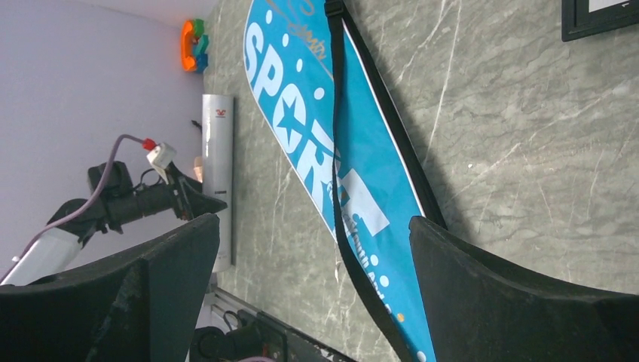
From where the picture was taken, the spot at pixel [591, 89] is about 0.23 metres away.
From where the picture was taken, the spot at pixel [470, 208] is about 0.31 metres away.
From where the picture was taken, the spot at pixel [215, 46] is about 0.80 metres away.
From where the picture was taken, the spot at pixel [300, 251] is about 0.54 metres away.
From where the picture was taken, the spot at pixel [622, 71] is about 0.22 metres away.
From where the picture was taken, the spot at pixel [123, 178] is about 0.62 metres away.
